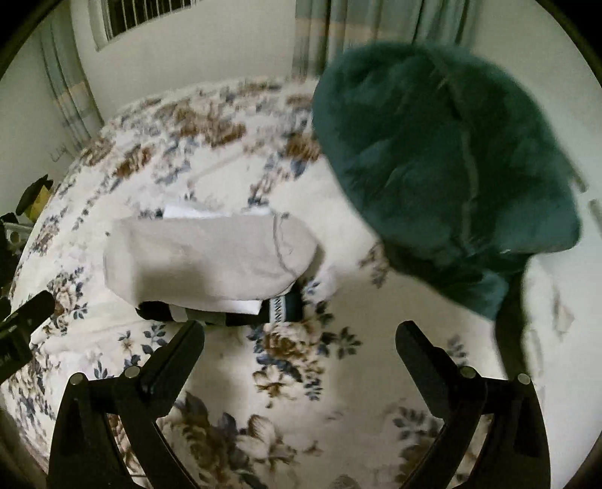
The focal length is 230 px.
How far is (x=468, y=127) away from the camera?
267 millimetres

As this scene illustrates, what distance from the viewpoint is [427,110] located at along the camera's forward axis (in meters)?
0.281

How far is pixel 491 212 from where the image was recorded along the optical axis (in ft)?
0.870

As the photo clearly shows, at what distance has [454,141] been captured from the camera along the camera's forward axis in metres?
0.272

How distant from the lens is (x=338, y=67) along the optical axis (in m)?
0.329

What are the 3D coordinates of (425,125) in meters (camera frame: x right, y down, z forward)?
(0.197, -0.201, 0.283)

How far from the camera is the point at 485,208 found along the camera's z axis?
26.7 cm

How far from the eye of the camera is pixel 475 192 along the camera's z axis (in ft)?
0.876

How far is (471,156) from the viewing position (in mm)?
267

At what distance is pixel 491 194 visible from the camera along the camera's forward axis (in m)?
0.261

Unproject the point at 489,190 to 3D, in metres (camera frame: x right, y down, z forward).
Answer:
(0.297, -0.099, 0.261)
